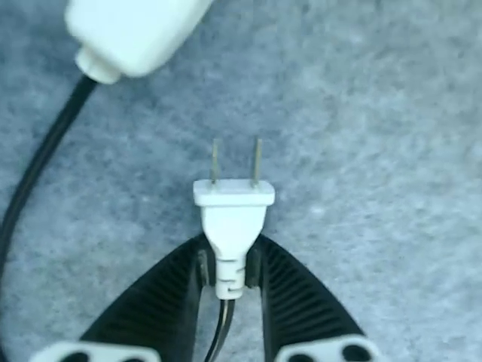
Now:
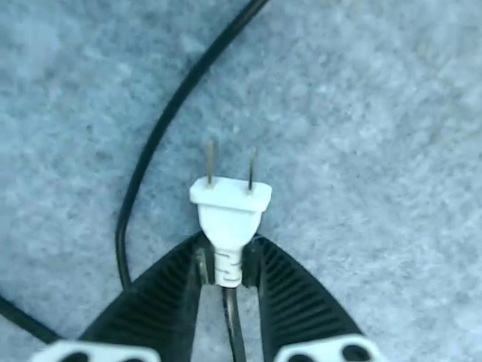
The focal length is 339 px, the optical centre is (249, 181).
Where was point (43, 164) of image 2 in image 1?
out of view
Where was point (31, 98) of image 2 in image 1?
out of view
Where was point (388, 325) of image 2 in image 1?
out of view
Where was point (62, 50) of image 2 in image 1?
out of view
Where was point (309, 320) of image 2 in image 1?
on the gripper
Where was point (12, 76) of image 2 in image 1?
out of view
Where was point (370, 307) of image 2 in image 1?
out of view
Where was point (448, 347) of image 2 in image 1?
out of view
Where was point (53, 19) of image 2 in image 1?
out of view
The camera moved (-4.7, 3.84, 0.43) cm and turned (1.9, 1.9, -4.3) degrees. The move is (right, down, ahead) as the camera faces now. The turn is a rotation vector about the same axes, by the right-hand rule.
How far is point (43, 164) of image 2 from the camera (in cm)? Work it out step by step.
Same point in image 1: out of view, so can't triangulate
Depth: about 11.1 cm
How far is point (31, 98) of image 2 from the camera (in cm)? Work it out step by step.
Same point in image 1: out of view, so can't triangulate
Depth: about 10.4 cm
